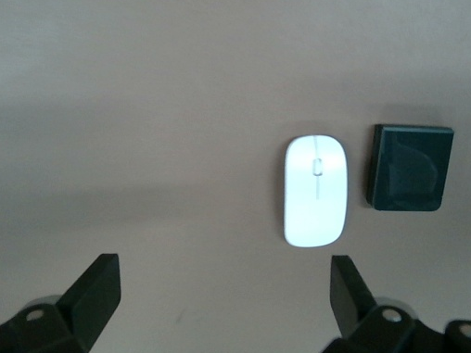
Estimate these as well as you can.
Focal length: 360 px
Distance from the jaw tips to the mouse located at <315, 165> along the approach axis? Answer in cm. around 16.6 cm
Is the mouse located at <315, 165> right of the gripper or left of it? right
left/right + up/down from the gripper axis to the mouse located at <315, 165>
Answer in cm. right by 7.2 cm, up by 2.4 cm
